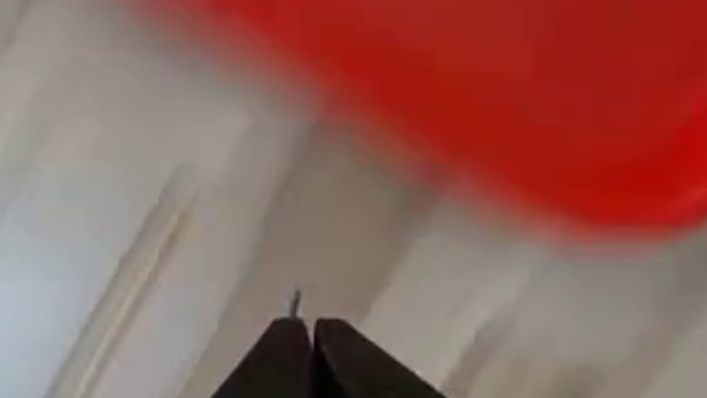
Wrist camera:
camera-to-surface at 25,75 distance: 8 inches.
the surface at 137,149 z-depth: 8 inches.
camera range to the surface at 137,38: 8 inches.
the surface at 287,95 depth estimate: 8 inches.
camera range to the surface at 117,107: 8 inches.
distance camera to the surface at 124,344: 8 inches.
